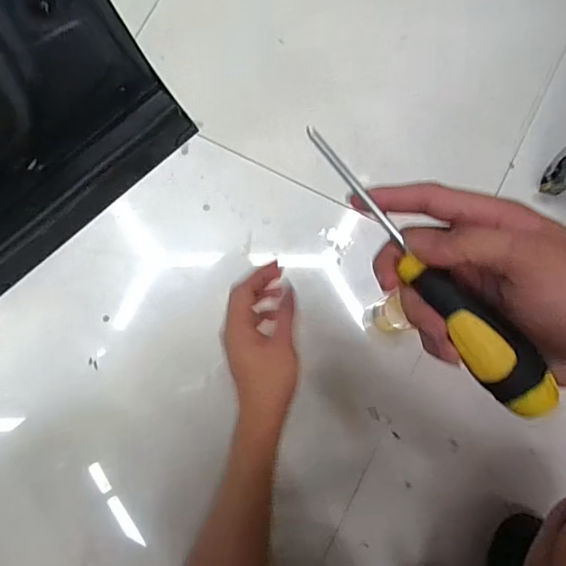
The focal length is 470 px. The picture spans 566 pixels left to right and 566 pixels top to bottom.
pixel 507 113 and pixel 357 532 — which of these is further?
pixel 507 113

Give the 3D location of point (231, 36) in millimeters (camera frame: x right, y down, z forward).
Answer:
(-82, -391, 732)

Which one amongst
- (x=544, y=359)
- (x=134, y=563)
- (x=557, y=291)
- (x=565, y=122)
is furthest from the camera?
(x=565, y=122)

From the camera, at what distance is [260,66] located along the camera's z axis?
2.384ft

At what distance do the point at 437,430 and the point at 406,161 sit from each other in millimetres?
388

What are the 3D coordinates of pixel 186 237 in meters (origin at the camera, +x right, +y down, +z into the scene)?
(-0.144, -0.068, 0.687)

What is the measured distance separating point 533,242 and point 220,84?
613 millimetres

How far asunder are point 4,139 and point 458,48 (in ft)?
2.277

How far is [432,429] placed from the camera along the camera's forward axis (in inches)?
25.36

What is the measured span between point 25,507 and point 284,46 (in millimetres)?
770

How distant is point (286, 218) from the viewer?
2.213ft

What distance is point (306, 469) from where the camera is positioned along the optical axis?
0.642 meters

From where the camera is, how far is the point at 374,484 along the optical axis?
0.634 meters

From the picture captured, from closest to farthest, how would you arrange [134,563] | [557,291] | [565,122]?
[557,291]
[134,563]
[565,122]

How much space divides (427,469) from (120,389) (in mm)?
439

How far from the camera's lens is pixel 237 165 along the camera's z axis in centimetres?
69.2

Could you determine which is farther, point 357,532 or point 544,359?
point 357,532

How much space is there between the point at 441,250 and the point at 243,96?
562 millimetres

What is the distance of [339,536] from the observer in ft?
2.069

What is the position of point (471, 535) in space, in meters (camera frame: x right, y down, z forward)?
(0.243, 0.327, 0.620)

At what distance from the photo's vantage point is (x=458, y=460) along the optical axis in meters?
0.637

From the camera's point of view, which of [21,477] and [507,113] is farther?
[507,113]

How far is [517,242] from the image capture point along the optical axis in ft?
0.753
